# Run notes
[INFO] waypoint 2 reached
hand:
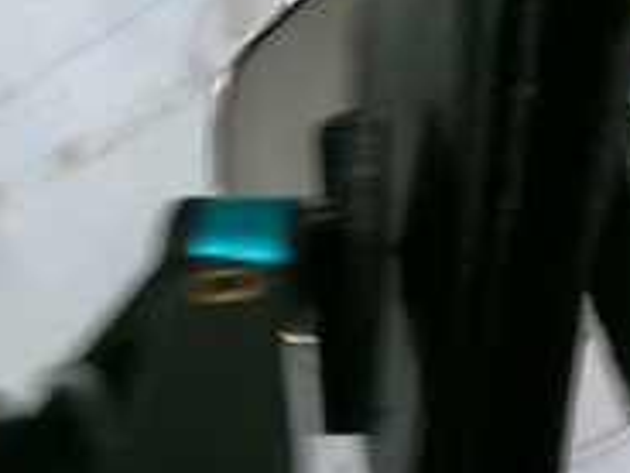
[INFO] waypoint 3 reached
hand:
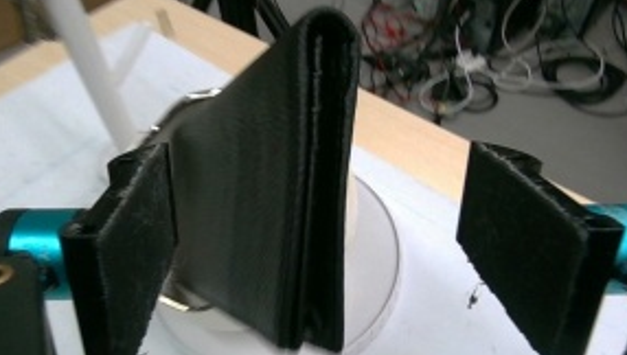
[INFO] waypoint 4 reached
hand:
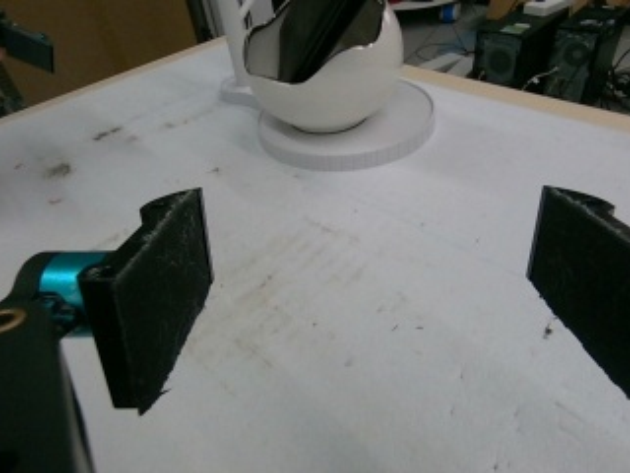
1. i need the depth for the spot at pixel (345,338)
9.0 inches
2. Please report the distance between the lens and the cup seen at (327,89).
12.6 inches
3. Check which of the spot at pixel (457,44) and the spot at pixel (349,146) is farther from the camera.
the spot at pixel (457,44)
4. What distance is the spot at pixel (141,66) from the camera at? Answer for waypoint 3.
18.7 inches
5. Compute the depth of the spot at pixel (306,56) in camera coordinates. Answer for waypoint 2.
9.3 inches
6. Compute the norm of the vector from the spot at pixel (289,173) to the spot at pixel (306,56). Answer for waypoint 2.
1.5 inches
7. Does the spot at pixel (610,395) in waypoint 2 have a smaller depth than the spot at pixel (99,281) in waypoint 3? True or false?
false
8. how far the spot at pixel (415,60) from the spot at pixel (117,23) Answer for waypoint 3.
42.9 inches
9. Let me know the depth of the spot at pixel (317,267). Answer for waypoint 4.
10.7 inches
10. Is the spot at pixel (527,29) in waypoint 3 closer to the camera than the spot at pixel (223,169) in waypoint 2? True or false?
false
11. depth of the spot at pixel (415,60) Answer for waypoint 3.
58.9 inches
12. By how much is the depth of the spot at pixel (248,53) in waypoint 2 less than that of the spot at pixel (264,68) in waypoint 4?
4.7 inches
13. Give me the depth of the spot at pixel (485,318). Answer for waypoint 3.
11.3 inches
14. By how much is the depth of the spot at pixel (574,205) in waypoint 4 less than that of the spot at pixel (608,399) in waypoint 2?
5.6 inches
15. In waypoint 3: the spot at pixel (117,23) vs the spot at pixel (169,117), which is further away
the spot at pixel (117,23)
